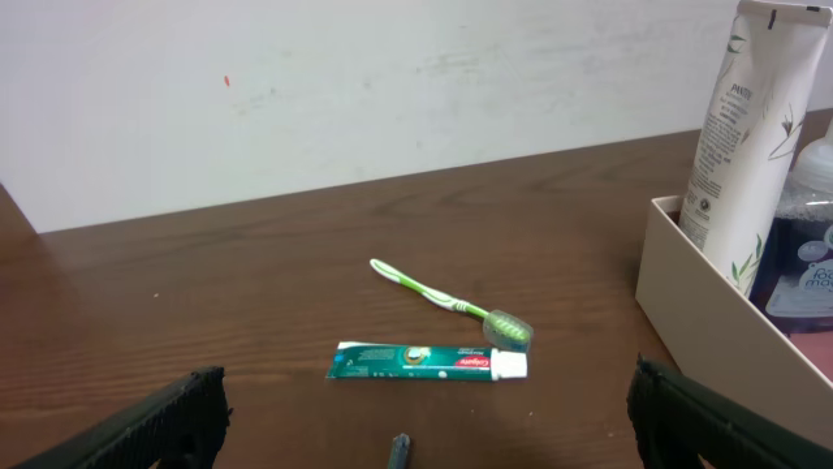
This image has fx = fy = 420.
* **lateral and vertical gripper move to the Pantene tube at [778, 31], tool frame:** 0.171 meters to the right, 0.071 meters up
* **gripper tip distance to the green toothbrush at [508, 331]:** 0.224 meters
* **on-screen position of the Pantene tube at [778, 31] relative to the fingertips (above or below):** above
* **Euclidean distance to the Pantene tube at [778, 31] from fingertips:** 0.239 meters
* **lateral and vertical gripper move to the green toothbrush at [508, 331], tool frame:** 0.064 meters to the right, 0.125 meters down
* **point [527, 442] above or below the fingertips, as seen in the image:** below
